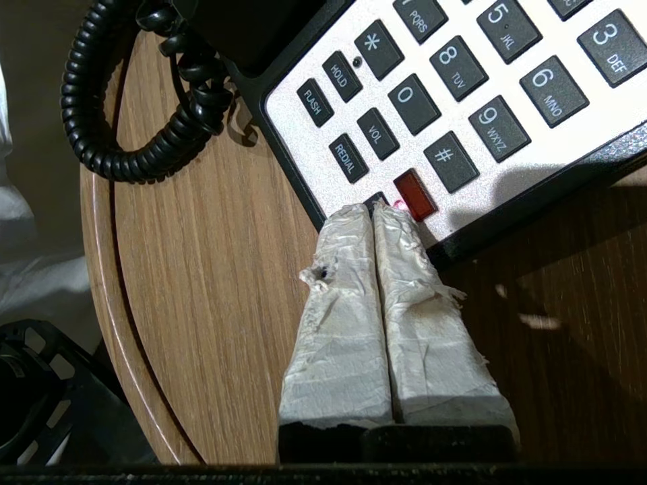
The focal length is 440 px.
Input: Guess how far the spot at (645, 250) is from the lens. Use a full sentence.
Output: The spot at (645, 250) is at a depth of 5.2 inches.
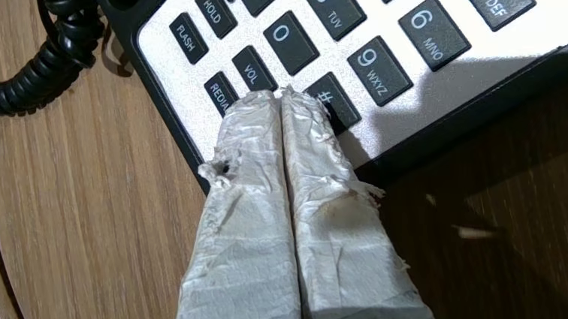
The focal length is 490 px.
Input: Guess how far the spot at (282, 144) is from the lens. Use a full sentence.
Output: The spot at (282, 144) is at a depth of 4.0 inches.
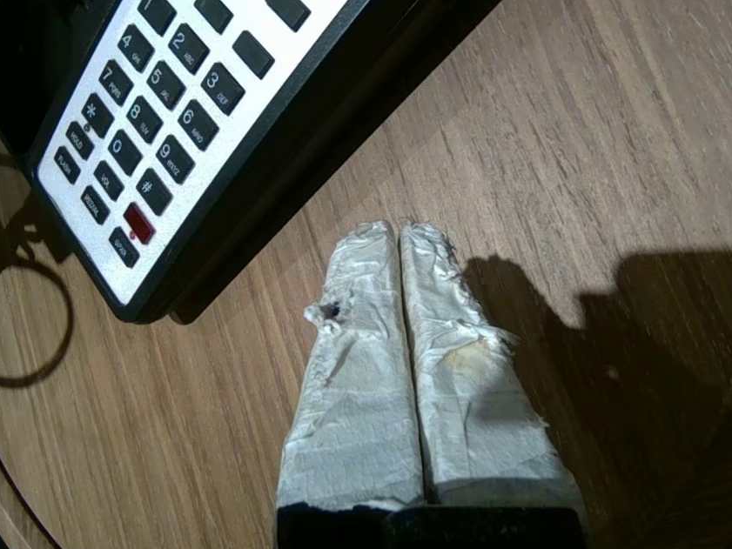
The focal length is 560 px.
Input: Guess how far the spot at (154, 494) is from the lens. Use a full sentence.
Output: The spot at (154, 494) is at a depth of 9.6 inches.
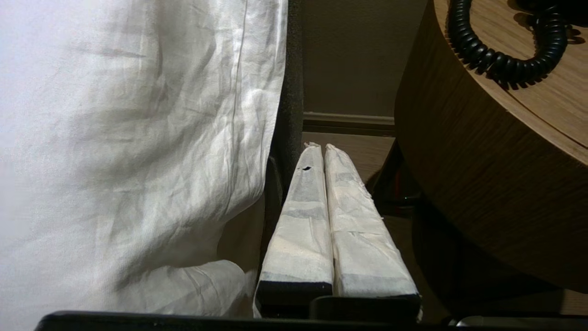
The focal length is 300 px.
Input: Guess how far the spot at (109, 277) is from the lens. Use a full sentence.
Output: The spot at (109, 277) is at a depth of 5.6 inches.
